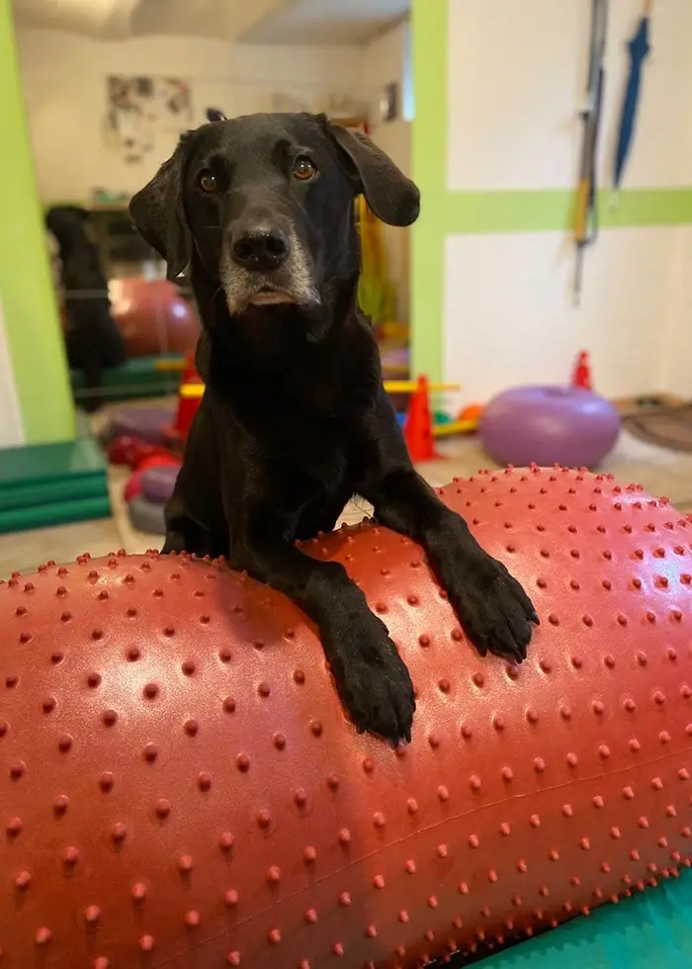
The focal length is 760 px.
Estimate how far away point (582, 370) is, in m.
4.000
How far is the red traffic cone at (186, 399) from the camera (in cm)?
328.1
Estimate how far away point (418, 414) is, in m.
3.383
